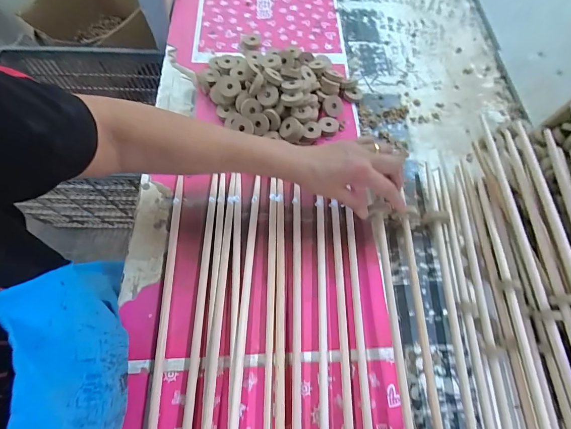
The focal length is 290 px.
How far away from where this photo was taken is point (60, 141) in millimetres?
245

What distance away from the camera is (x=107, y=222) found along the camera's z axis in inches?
41.68

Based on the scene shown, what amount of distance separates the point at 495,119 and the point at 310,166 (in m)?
0.403

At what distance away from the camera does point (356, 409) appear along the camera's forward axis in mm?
334

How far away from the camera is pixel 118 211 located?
93.6cm

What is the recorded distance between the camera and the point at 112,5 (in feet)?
4.366

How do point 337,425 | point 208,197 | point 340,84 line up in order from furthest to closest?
1. point 340,84
2. point 208,197
3. point 337,425

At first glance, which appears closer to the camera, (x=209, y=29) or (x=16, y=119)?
(x=16, y=119)

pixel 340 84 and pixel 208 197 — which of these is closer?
pixel 208 197

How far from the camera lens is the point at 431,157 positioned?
1.577 ft

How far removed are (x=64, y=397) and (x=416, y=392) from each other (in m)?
0.352

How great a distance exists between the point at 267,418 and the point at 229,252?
8.09 inches

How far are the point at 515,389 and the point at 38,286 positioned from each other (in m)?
0.499

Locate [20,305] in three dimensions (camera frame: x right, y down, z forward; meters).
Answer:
(-0.170, 0.058, 0.185)

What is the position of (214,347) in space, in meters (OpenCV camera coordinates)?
(-0.088, 0.164, 0.355)

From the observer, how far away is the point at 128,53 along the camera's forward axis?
939 mm

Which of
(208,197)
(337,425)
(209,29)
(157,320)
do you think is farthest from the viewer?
(209,29)

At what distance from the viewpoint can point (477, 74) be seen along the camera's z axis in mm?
552

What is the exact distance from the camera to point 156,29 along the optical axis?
1029mm

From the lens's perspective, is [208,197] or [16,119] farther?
[208,197]

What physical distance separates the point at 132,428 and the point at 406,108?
60.9 cm

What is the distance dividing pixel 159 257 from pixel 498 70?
0.701 meters

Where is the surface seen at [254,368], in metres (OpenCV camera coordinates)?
(-0.038, 0.185, 0.345)
